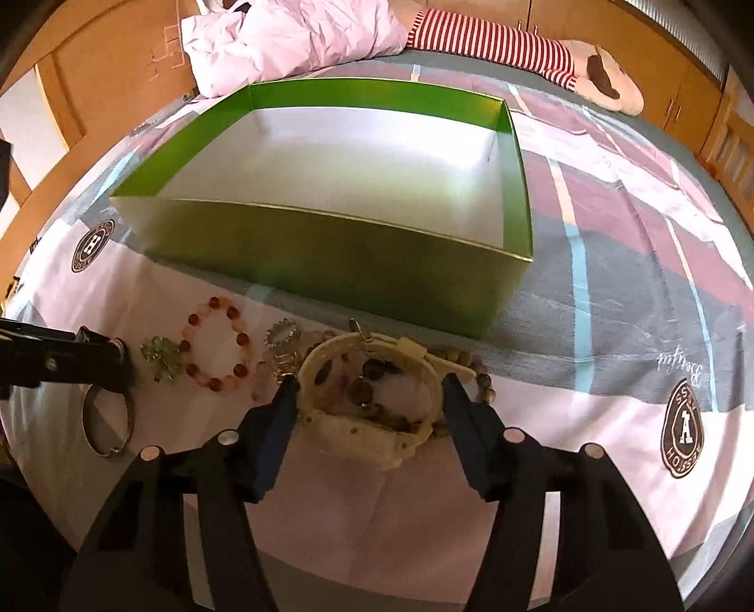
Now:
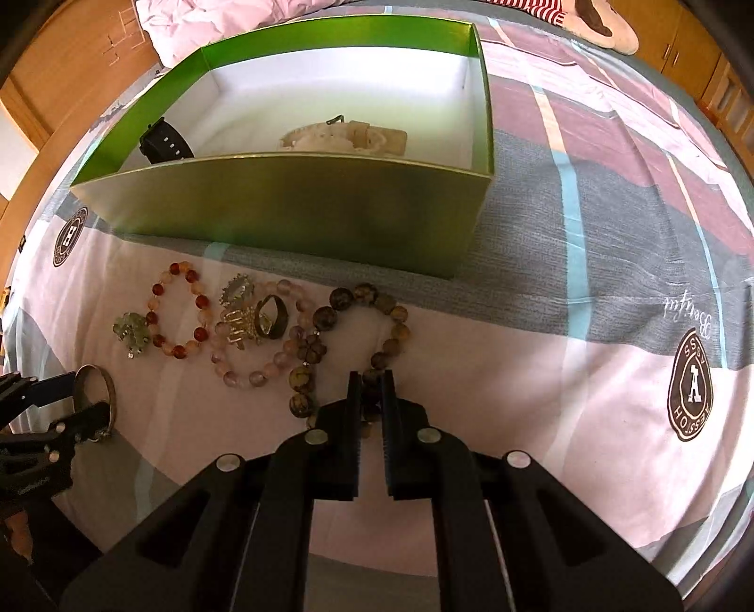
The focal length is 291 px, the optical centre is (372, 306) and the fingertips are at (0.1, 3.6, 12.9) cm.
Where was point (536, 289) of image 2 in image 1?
[548, 349]
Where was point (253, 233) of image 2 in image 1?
[293, 280]
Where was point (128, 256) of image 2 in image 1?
[161, 280]
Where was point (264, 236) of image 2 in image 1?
[305, 284]
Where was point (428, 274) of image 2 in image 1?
[457, 334]
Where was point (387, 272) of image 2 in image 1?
[419, 329]
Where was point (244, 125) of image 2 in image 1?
[284, 171]
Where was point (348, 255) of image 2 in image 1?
[383, 311]
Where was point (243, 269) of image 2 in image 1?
[286, 314]
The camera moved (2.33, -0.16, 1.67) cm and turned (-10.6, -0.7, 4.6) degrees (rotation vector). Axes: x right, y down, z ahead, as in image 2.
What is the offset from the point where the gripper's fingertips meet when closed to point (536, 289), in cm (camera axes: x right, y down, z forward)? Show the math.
Match in image 1: (548, 349)
Lens distortion: too large to triangulate
Depth by eye ≈ 13.8 cm
Right of the camera ≈ 8.8 cm
Down from the camera ≈ -0.9 cm
Offset = (right, down, depth) - fingertips = (8.8, -0.9, 13.8) - (0.1, 3.6, 12.9) = (8.7, -4.5, 0.9) cm
Would closing now pinch that exact spot? no
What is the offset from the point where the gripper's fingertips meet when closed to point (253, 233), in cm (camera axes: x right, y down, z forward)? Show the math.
Match in image 1: (293, 280)
Lens distortion: too large to triangulate
Depth by eye ≈ 14.2 cm
Right of the camera ≈ -6.3 cm
Down from the camera ≈ -3.9 cm
Offset = (right, down, depth) - fingertips = (-6.3, -3.9, 14.2) - (0.1, 3.6, 12.9) = (-6.4, -7.5, 1.3) cm
Would closing now pinch that exact spot? no
